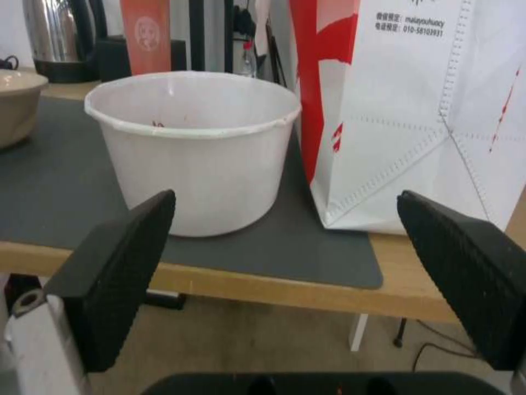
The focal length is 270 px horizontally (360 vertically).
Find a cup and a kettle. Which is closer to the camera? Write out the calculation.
Cup: at (145, 17), depth ≈ 41.9 cm
Kettle: at (64, 28), depth ≈ 69.9 cm
Compare the depths: 41.9 < 69.9
Answer: cup
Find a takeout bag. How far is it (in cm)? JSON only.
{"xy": [410, 86], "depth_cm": 24.1}
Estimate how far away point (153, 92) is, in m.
0.374
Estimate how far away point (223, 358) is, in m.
1.096
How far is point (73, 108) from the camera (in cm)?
56.8
